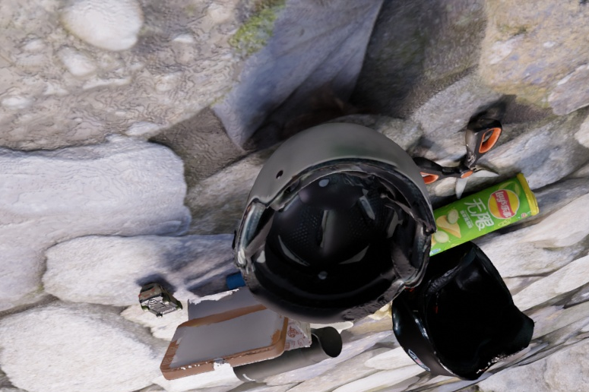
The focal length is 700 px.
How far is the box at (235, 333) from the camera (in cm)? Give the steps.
Edges: (160, 364), (310, 329)
Actual size parallel to the image plane ≈ 23.7 cm
Size in pixels = √((310 - 160)² + (364 - 329)²) = 154 px
Distance = focal length × actual size / size in pixels = 700 × 23.7 / 154 = 107.7 cm
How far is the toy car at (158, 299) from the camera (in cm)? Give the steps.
Edges: (139, 302), (180, 302)
Actual size parallel to the image plane ≈ 6.3 cm
Size in pixels = 180 - 139 = 41 px
Distance = focal length × actual size / size in pixels = 700 × 6.3 / 41 = 107.6 cm
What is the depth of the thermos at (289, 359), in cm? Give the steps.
Edges: (234, 373), (341, 337)
Actual size parallel to the image plane ≈ 21.5 cm
Size in pixels = √((341 - 234)² + (373 - 337)²) = 113 px
Distance = focal length × actual size / size in pixels = 700 × 21.5 / 113 = 133.2 cm
